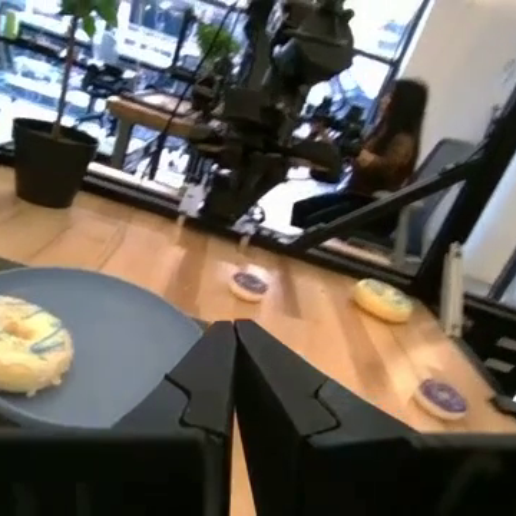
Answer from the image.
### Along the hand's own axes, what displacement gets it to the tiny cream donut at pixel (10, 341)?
The gripper should go 129 mm left, 94 mm down and 165 mm forward.

